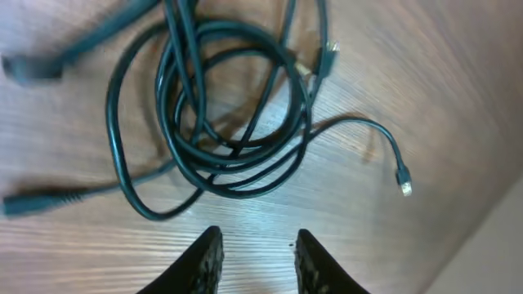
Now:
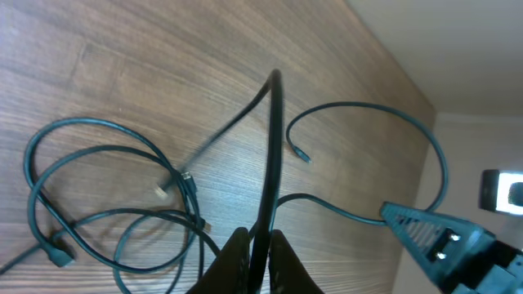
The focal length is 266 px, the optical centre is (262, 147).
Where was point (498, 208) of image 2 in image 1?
out of view
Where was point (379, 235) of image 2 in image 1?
[456, 220]
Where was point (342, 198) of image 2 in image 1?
[437, 175]
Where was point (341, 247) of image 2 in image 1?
[411, 228]
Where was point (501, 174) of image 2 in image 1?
out of view
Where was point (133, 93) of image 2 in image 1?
out of view
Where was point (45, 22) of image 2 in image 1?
out of view
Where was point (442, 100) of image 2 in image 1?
out of view
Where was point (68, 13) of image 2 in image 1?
out of view
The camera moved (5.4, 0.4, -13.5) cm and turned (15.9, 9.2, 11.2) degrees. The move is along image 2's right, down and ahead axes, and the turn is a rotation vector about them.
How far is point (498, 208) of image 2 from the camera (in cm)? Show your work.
In image 1: out of view, so can't triangulate
Estimated depth ≈ 24.2 cm
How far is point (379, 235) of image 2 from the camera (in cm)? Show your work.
In image 1: (456, 220)
Lens distortion: small
Without the rotation = (456, 220) rotated by (-15.9, -9.2, -11.2) degrees = (429, 258)
Shift in x = 429 - 379 = 50 px
Pixels from centre = 429 - 262 = 167 px
Depth = (focal length * move right - pixels from centre * move ahead) / shift = (266 * 5.4 - 167 * (-13.5)) / 50 = (1436.4 - (-2254.5)) / 50 = 3690.9 / 50 = 73.8 cm
